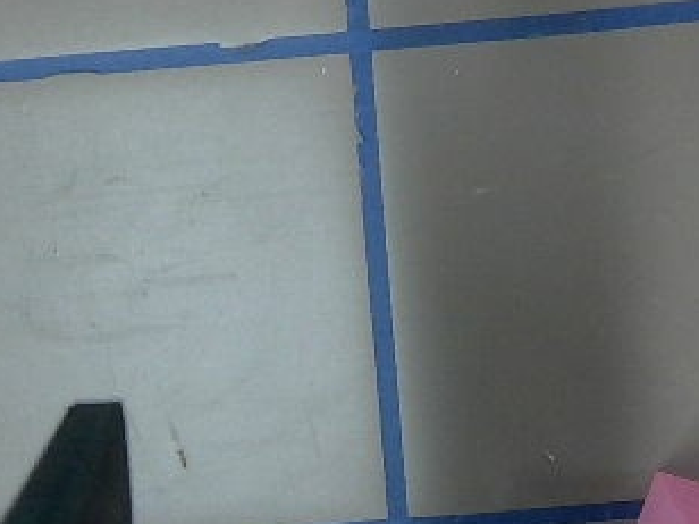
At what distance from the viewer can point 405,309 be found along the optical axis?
0.505 m

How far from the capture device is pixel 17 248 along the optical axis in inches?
19.78

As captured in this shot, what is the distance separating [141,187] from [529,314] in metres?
0.191

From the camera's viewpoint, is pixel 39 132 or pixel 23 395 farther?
pixel 23 395

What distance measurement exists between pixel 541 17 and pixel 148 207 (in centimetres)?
20.1

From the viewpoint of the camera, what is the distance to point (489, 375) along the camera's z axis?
51.1cm

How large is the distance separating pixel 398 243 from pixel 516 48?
0.345 ft

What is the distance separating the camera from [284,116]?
484 mm

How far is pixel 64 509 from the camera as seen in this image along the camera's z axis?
119 millimetres

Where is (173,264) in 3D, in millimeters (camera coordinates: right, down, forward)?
(-82, 1, 502)

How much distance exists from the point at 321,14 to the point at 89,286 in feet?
0.552

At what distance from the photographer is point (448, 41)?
473 mm

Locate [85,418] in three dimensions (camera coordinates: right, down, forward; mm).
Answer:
(-34, 20, 139)

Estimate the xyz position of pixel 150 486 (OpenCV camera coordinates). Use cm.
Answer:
(-9.6, 10.8, 53.0)

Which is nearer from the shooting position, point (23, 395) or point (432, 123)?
point (432, 123)

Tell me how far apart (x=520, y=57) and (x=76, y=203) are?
0.216 m

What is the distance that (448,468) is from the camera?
1.717 ft

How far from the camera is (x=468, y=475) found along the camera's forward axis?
1.718 ft

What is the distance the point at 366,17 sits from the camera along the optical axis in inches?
18.57

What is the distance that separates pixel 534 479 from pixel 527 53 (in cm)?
20.6
